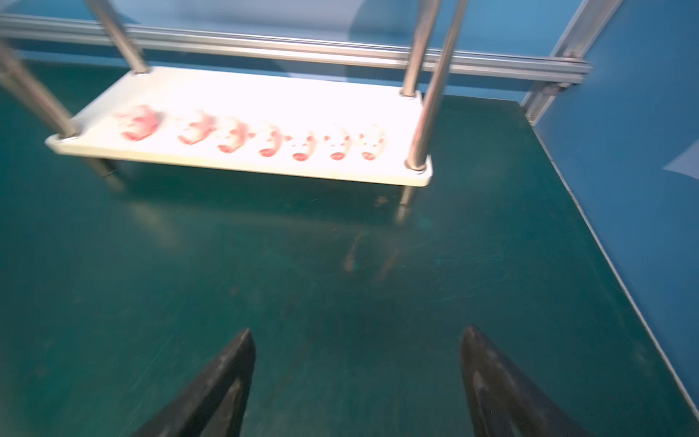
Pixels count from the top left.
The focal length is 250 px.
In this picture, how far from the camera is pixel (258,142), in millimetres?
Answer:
Close to 319 mm.
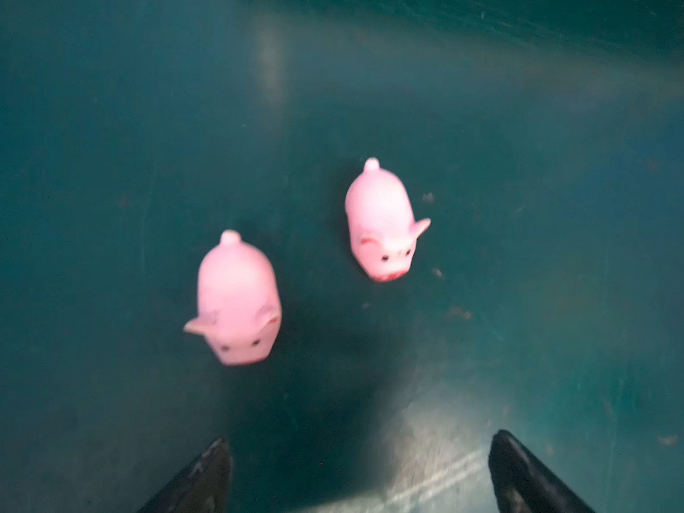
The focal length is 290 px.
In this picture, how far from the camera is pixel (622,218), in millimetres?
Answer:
Close to 173 mm.
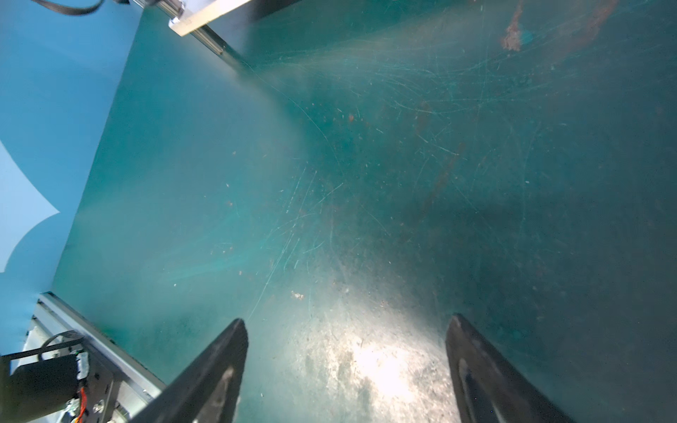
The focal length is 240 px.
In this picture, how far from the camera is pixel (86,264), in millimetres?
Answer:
Close to 437 mm.
